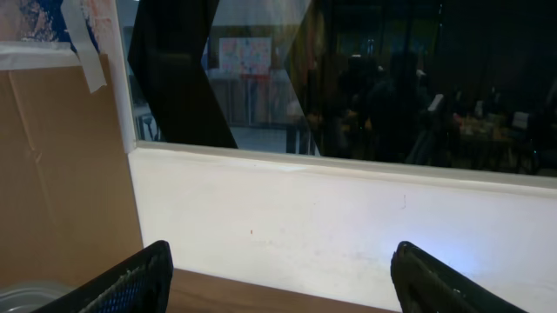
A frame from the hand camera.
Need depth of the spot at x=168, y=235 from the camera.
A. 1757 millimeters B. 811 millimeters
B. 811 millimeters

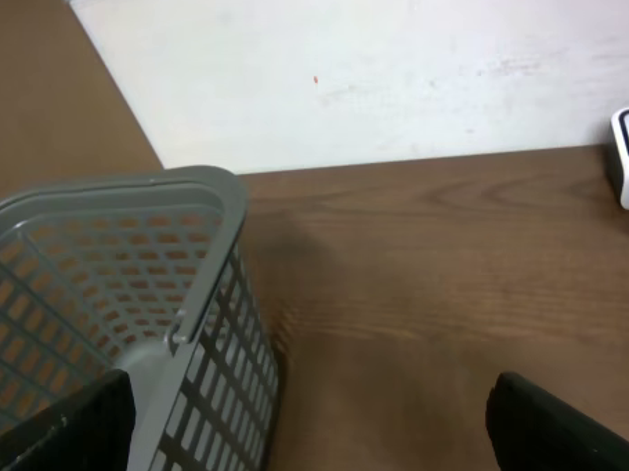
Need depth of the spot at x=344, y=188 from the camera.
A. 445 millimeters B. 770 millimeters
B. 770 millimeters

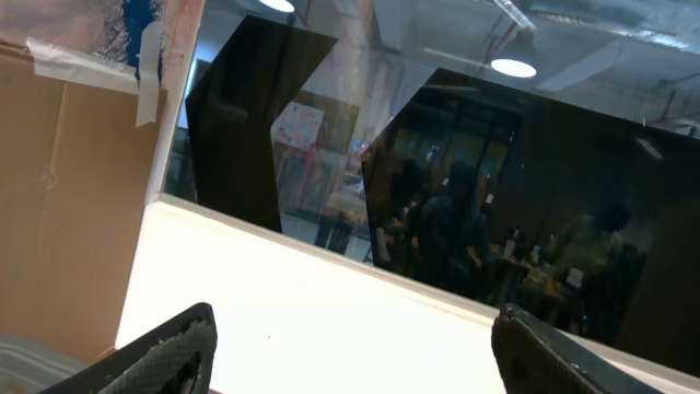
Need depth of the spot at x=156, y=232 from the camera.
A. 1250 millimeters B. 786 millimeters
B. 786 millimeters

